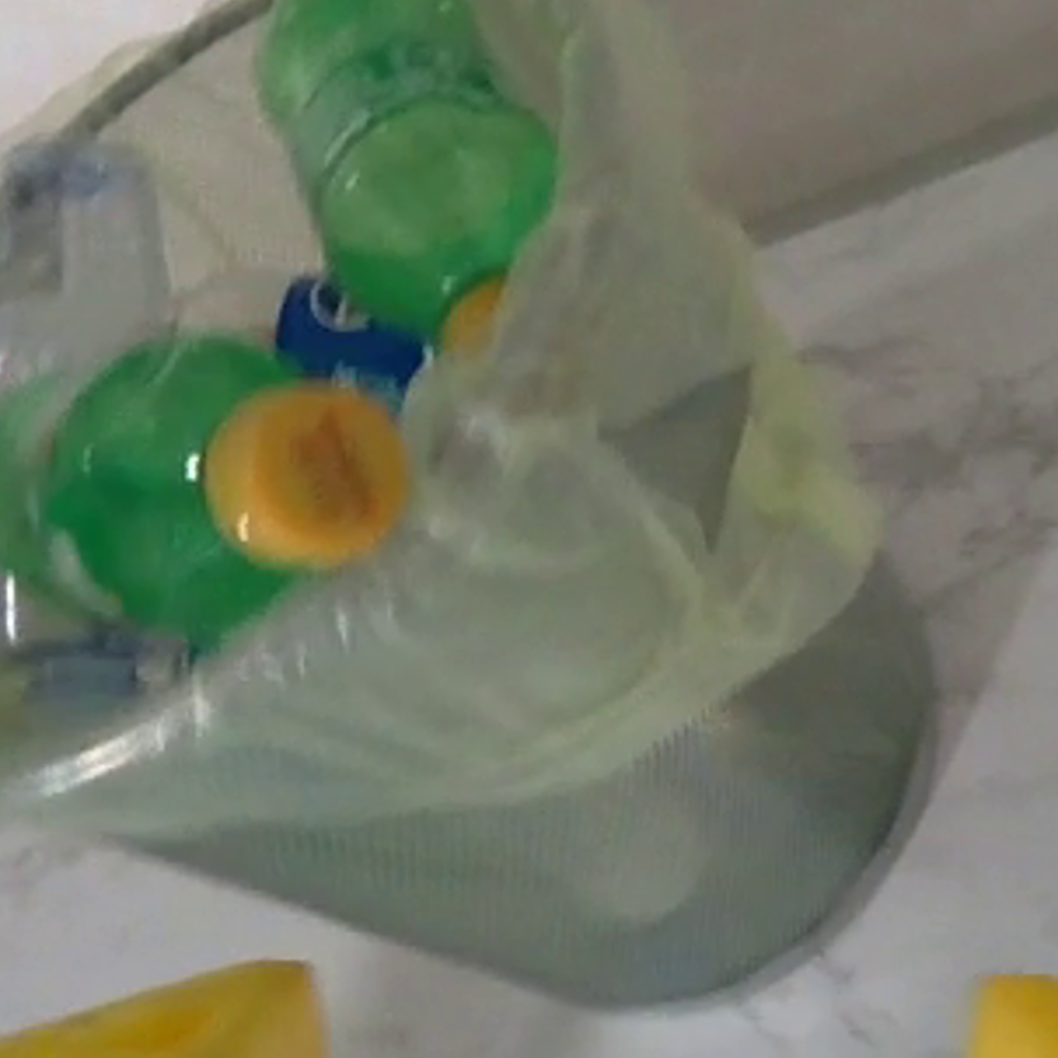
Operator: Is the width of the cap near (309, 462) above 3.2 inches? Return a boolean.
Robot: False
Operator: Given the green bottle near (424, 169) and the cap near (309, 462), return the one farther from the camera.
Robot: The green bottle.
